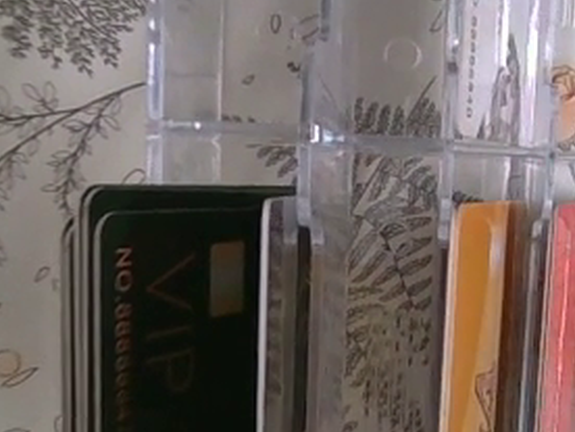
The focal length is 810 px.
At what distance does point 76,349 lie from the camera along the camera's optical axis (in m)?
0.105

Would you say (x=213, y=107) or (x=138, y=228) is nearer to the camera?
(x=138, y=228)

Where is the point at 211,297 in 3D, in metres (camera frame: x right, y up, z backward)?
(-0.011, -0.012, -0.117)

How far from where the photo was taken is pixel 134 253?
0.352 ft

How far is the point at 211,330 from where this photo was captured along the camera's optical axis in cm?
11.7

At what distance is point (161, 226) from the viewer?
110 mm

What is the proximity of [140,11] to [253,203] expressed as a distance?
0.351ft

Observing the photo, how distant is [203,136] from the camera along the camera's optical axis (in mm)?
213

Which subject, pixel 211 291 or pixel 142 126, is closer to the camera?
pixel 211 291

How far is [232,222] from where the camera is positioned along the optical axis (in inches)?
4.68

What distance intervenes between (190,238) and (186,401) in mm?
23

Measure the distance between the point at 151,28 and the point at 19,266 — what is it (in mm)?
70

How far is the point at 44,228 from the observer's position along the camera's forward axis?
21.5 centimetres

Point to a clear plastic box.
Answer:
[384,97]

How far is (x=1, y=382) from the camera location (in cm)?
21.7

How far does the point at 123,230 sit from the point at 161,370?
0.067 feet

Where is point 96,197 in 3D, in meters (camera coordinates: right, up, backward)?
(-0.023, 0.002, -0.102)
